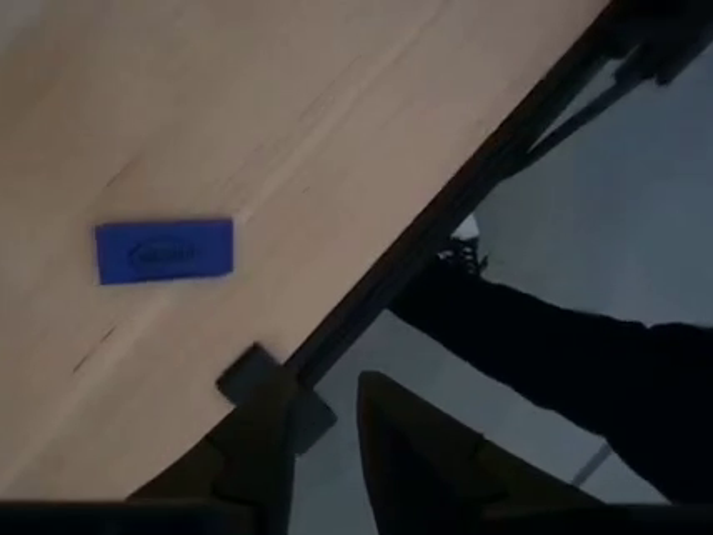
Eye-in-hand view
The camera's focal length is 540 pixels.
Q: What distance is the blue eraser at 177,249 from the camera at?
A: Approx. 19.6 cm
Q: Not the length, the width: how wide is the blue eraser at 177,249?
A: Approx. 2.1 cm
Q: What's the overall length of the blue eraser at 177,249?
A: Approx. 4.8 cm
